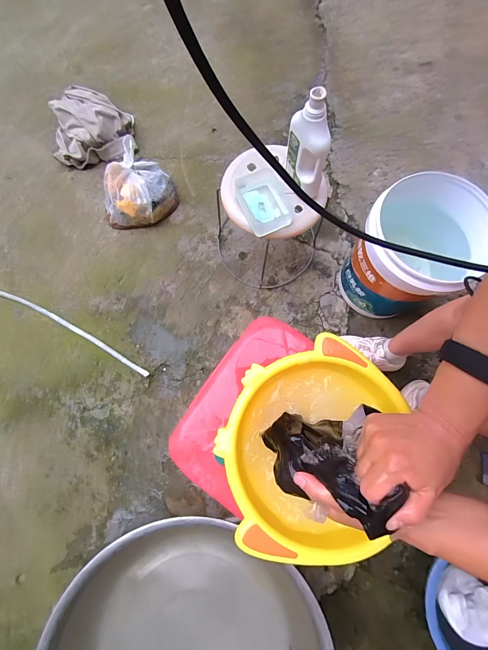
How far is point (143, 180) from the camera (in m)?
1.006
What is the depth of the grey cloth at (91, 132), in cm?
114.5
